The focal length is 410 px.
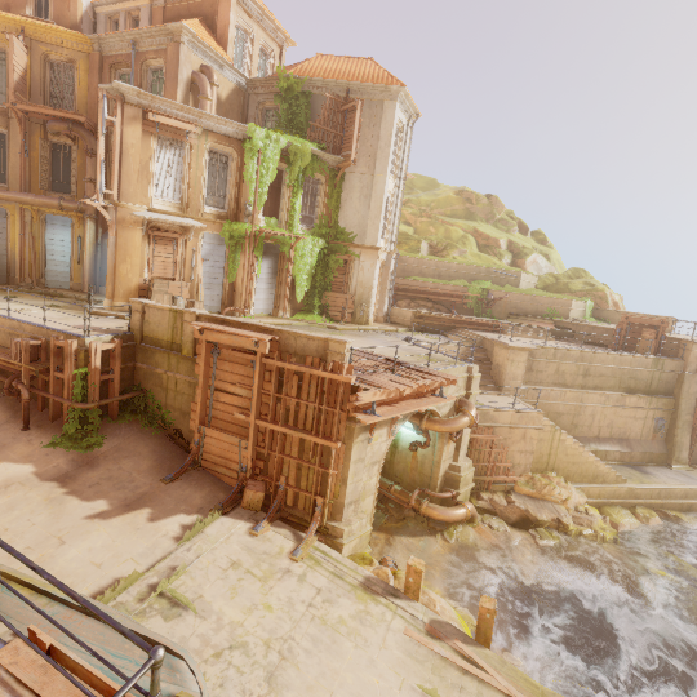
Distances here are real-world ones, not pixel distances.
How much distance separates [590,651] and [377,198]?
21029 mm

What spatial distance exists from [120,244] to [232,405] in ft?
31.6

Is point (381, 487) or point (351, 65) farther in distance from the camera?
point (351, 65)

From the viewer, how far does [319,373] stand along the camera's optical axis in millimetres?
11128

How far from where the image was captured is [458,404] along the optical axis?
52.6 feet

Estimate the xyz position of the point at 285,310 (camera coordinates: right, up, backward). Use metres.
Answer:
(-3.47, 2.14, -22.64)

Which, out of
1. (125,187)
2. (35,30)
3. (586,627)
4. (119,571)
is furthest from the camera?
(35,30)

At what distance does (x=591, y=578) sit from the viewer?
16.0 metres

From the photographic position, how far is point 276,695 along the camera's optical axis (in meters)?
7.58

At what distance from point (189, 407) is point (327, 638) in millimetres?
7888

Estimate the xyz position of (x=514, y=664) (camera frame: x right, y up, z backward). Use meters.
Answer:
(4.41, -8.39, -11.38)

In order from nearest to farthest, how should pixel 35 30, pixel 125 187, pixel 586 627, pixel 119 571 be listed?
pixel 119 571 → pixel 586 627 → pixel 125 187 → pixel 35 30

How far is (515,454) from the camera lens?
18.6m

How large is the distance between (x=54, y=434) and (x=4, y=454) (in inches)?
52.1

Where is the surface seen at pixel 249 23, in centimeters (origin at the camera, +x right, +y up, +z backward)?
(-555, 1824, -2254)

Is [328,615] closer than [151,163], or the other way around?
[328,615]

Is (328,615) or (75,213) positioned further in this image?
(75,213)

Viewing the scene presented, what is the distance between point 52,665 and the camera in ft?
10.6

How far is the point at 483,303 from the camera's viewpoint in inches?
1110

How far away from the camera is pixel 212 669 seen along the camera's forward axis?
25.0 ft

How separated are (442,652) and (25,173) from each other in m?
27.0

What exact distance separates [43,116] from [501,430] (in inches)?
1063

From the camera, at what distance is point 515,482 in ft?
61.5
